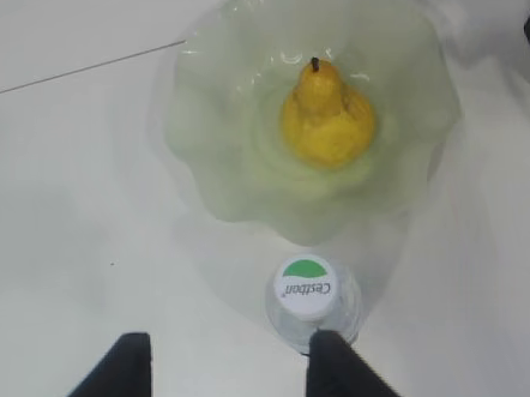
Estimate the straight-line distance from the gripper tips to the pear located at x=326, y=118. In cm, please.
33.1 cm
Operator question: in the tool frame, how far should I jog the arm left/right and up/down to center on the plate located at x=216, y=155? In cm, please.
Left by 0.5 cm and down by 5.0 cm
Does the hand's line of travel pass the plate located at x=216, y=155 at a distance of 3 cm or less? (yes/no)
No
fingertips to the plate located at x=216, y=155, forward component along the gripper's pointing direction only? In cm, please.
36.3 cm
